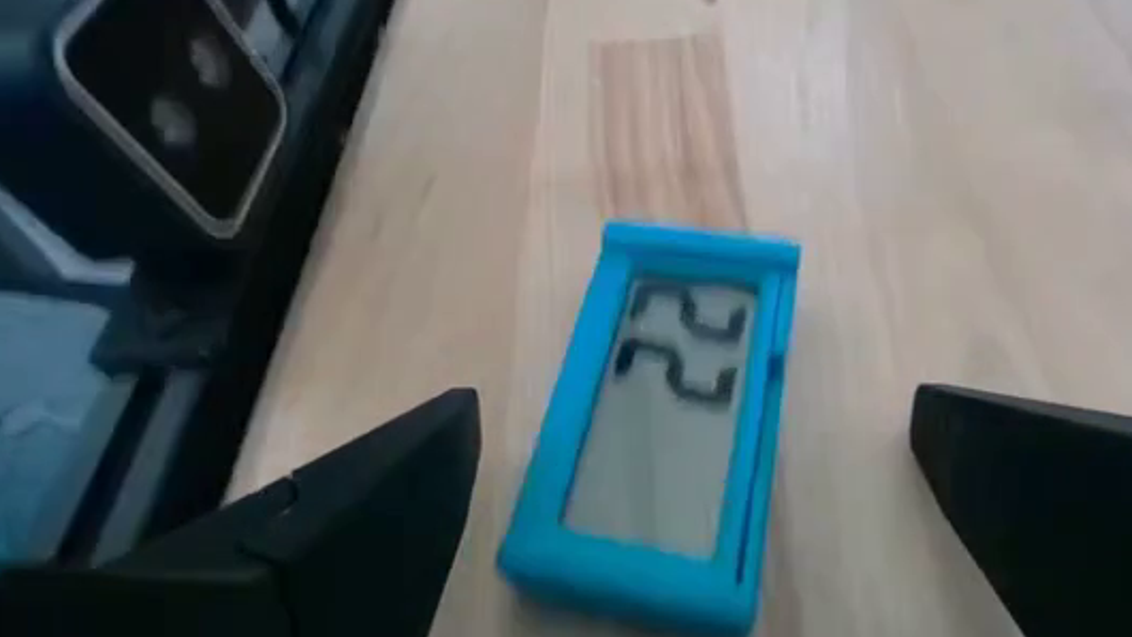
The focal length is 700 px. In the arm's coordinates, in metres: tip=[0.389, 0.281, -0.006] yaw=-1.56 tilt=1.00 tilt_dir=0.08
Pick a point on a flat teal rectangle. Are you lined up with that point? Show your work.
Flat teal rectangle: pixel (665, 422)
Spot straight below the gripper: (707, 419)
Error right in the picture ≈ -0.006 m
Error up in the picture ≈ -0.001 m
Picture right, in the arm's axes = (cos(yaw), sin(yaw)) = (cos(-1.56), sin(-1.56)) = (0.011, -1.000)
Picture up, in the arm's axes = (-sin(yaw), cos(yaw)) = (1.000, 0.011)
Move = error right × picture right + error up × picture up = -0.006 × (0.011, -1.000) + (-0.001) × (1.000, 0.011) = (-0.001, 0.006) m
Goal = tip + move = (0.389, 0.281) + (-0.001, 0.006) = (0.388, 0.287) m
Length of the move = √((-0.001)² + 0.006²) = 0.006 m
Lined up (within 0.02 m)? 0.006 < 0.02, so yes
